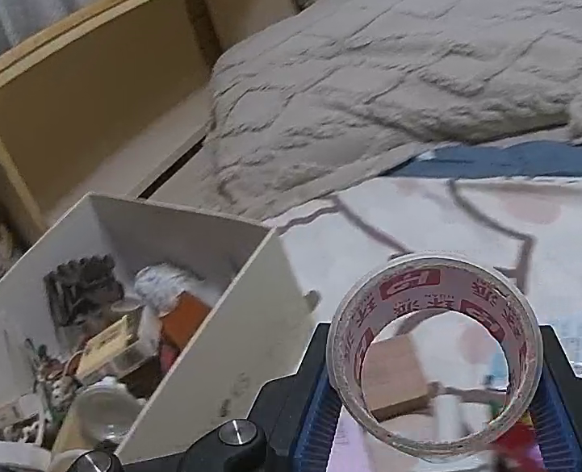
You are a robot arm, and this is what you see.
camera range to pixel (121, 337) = 376 millimeters
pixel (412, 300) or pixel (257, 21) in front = pixel (412, 300)
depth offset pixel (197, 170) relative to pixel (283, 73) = 161 millimeters
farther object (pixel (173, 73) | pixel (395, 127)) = pixel (173, 73)
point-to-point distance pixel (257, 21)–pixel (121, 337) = 894 millimeters
